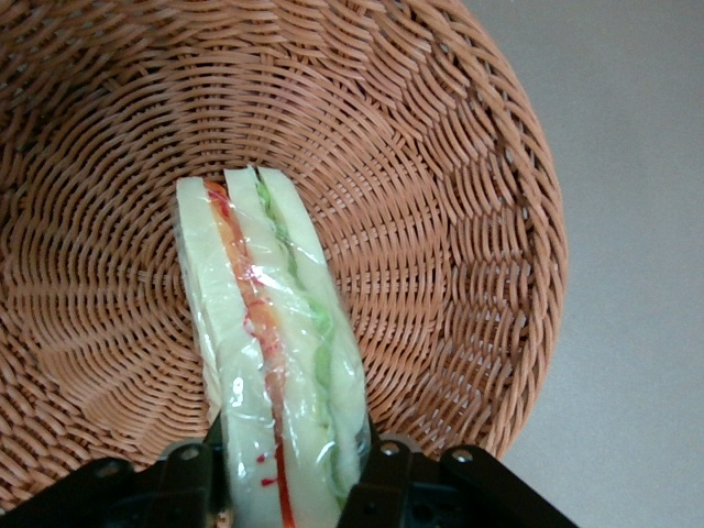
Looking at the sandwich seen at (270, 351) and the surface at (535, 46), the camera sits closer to the sandwich seen at (270, 351).
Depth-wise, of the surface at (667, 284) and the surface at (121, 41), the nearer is the surface at (121, 41).
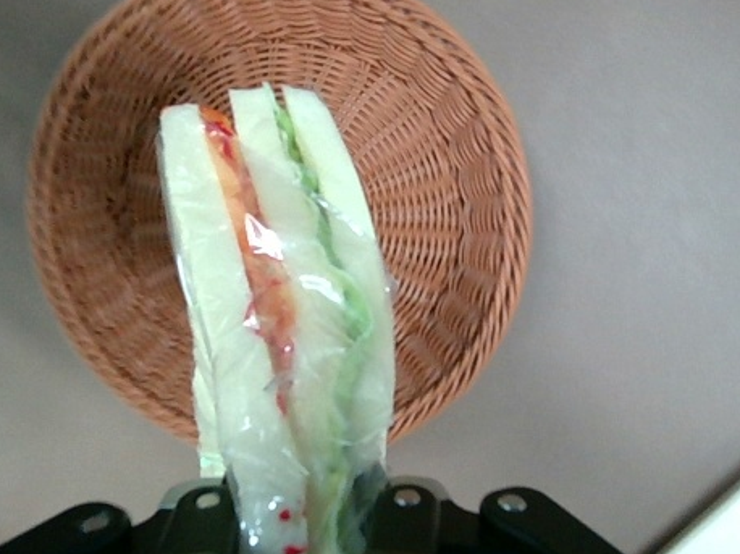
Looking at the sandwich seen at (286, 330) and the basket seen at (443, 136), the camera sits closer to the sandwich.
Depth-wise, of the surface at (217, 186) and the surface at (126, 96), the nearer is the surface at (217, 186).
